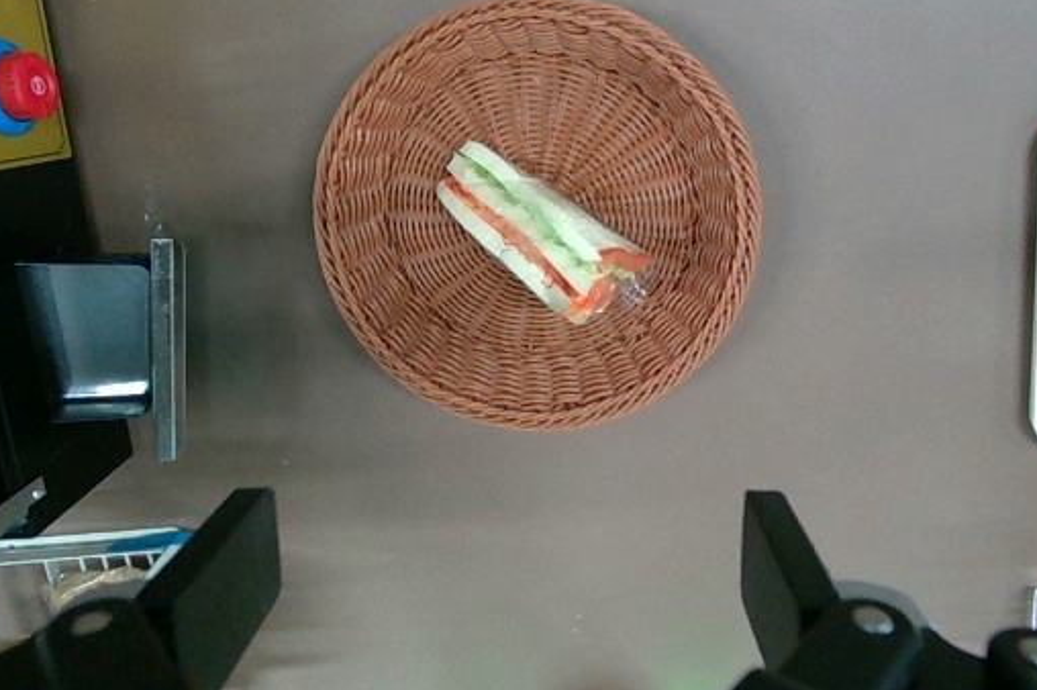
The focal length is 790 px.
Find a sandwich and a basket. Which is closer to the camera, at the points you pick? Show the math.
Sandwich: pixel (539, 231), depth ≈ 47.9 cm
Basket: pixel (407, 303), depth ≈ 57.2 cm
Depths: 47.9 < 57.2
Closer to the camera: sandwich
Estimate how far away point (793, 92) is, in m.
0.55
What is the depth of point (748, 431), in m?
0.62
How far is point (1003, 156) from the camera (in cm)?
55.6
